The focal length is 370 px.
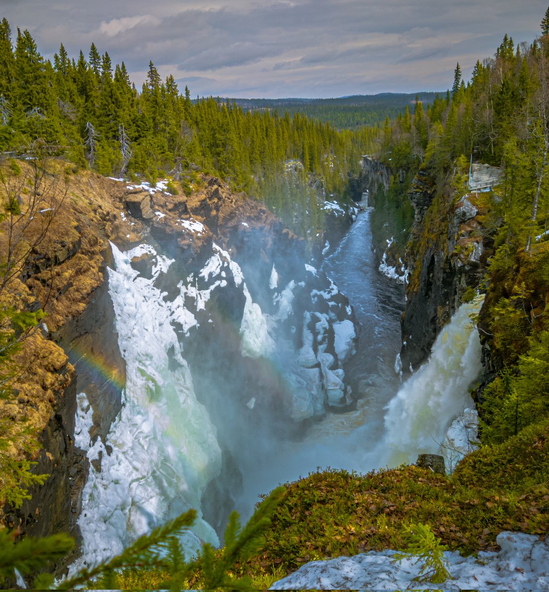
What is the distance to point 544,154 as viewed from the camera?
62.0ft

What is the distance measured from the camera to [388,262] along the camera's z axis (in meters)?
62.8

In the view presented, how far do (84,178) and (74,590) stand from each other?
27892mm

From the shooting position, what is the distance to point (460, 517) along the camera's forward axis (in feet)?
23.0

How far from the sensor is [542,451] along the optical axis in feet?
28.5

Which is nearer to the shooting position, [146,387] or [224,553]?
[224,553]

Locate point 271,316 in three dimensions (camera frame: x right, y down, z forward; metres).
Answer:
(-0.37, 2.17, 39.72)

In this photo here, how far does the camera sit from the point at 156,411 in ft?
69.4

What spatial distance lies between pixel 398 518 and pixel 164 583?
22.9ft

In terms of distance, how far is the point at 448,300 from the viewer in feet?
96.4

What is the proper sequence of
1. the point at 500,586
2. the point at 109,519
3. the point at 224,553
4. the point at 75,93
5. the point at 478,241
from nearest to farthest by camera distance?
the point at 224,553
the point at 500,586
the point at 109,519
the point at 478,241
the point at 75,93

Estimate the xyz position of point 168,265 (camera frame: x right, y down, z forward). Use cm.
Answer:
(-737, -214, 2602)

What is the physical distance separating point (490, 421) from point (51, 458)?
1561 cm

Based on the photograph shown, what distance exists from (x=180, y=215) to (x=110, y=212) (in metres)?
7.03

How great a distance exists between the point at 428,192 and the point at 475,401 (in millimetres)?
38824

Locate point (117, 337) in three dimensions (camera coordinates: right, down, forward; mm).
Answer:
(-8385, 2202, 20016)

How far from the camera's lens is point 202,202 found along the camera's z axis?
3459 cm

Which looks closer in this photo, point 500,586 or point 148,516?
point 500,586

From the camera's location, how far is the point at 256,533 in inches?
90.1

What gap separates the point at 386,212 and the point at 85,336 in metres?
69.8

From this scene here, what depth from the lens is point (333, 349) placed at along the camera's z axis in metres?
40.3

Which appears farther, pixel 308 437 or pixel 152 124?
pixel 152 124

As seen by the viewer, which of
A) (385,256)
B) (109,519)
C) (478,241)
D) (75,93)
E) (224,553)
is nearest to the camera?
(224,553)
